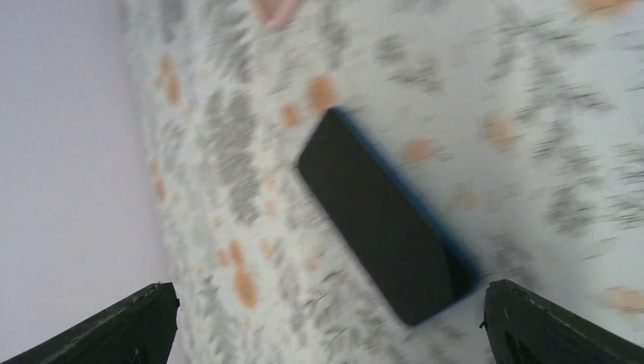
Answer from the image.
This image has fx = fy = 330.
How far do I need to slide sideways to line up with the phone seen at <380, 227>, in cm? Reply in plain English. It's 3.4 cm to the right.
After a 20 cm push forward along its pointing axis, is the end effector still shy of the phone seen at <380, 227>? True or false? False
